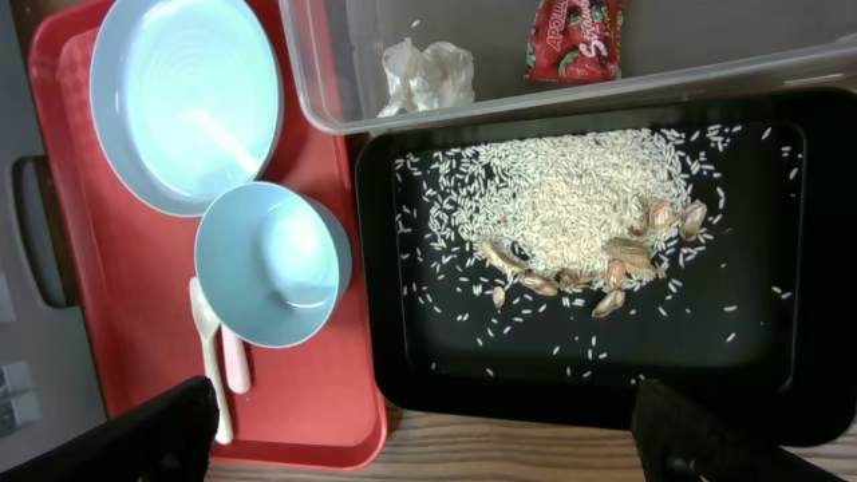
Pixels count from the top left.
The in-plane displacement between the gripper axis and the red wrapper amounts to 9 centimeters to the right and 7 centimeters up.
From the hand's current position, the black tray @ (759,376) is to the right.
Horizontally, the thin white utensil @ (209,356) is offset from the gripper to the left.
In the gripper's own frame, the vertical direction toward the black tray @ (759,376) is down.
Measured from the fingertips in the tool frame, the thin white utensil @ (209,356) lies 19 centimeters to the left, 18 centimeters down and 23 centimeters forward.
